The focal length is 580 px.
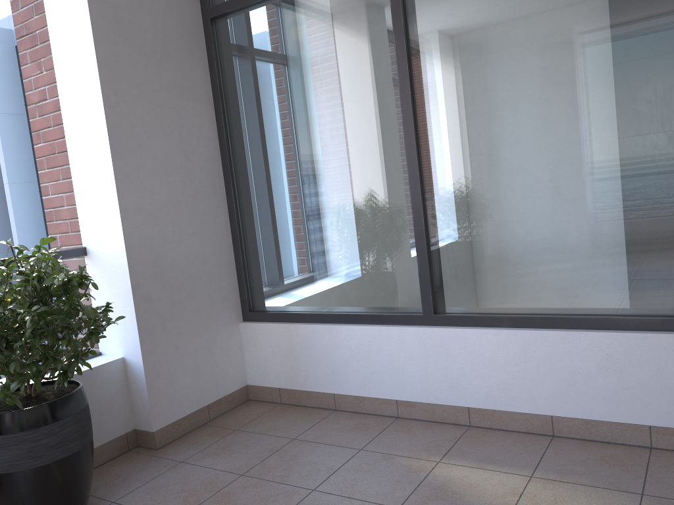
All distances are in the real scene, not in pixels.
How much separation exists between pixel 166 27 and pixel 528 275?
2.36 metres

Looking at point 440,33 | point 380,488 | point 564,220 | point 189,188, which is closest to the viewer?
point 380,488

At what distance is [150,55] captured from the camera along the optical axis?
125 inches

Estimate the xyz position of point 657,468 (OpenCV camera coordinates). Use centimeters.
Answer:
(127, 86, 231)

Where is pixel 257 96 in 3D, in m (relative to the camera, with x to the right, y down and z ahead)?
(-0.46, -0.91, 3.40)

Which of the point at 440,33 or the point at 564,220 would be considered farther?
the point at 440,33

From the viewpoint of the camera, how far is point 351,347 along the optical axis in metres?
3.23

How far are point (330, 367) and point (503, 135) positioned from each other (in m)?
1.57

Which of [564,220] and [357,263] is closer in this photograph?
[564,220]

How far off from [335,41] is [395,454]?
2099 millimetres

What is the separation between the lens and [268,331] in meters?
3.53

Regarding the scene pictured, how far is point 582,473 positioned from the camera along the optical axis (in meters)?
2.34

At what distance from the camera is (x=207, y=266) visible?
3444 millimetres

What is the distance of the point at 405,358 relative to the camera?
305 cm

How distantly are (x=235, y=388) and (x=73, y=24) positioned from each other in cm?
221

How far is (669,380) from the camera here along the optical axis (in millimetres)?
2405

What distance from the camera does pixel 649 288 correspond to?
8.04 ft

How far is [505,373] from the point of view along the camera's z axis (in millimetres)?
2777

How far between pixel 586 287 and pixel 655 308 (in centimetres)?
28

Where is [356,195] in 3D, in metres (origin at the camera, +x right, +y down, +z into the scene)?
(0.10, -0.31, 3.14)

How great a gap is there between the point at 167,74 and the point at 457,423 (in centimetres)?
244

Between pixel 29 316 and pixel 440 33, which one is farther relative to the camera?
pixel 440 33

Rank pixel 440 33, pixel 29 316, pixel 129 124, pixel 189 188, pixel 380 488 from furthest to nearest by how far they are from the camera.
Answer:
pixel 189 188 > pixel 129 124 > pixel 440 33 > pixel 380 488 > pixel 29 316
